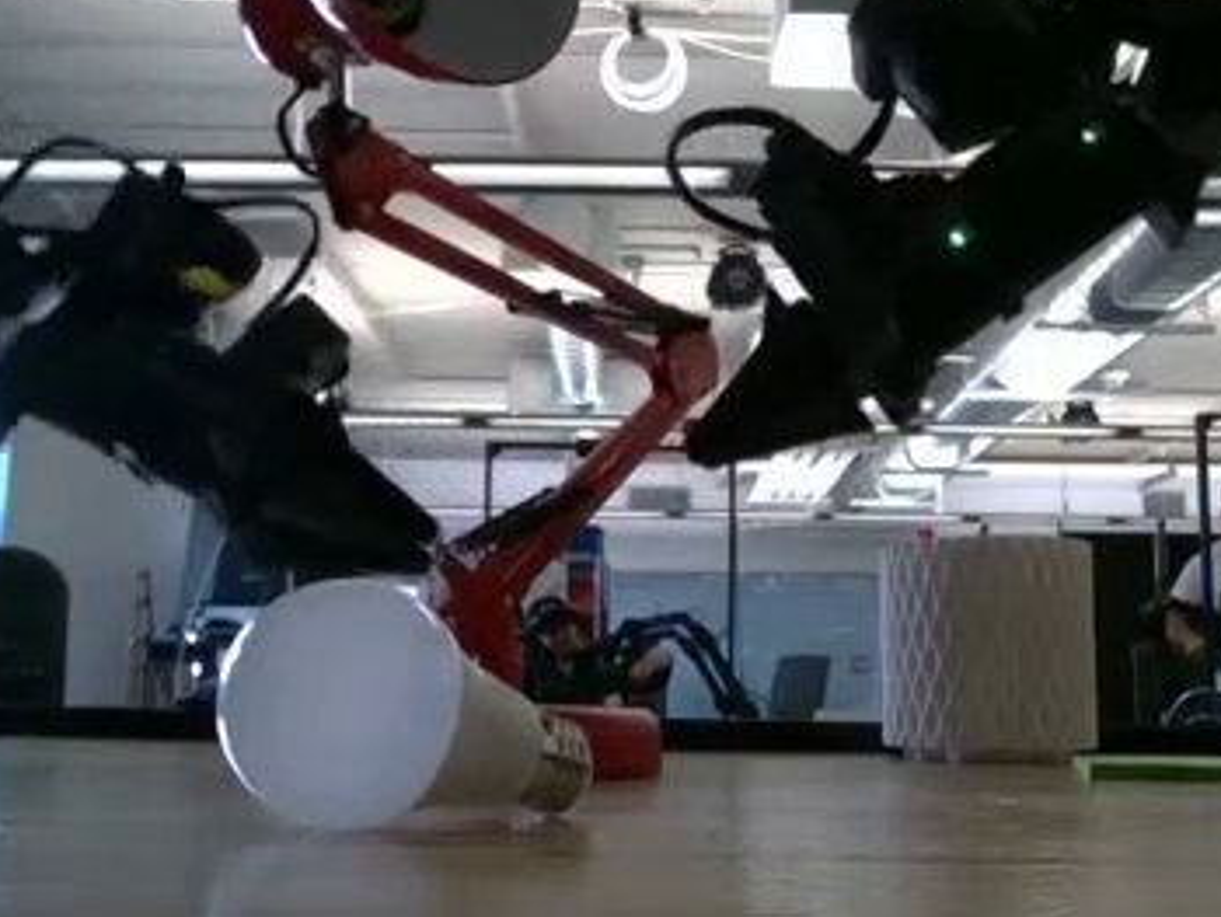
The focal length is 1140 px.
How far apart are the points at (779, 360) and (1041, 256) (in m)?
0.11
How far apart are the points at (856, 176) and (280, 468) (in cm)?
26.6
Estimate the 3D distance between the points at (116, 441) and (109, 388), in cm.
2.5
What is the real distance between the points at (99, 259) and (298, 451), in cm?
14.1
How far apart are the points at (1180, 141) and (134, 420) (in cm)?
45.6
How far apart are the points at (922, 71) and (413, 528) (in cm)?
28.9
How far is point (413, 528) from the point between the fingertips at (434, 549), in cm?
2.9
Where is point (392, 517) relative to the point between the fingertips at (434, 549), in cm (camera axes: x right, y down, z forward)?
-1.4, -1.4, -3.1
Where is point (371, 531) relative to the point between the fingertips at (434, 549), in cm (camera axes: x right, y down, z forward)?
-2.3, -0.7, -3.3
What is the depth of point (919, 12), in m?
0.45
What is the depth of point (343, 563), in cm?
56.3
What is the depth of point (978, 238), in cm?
43.4
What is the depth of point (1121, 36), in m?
0.42
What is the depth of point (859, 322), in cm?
38.2
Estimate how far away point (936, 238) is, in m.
0.44
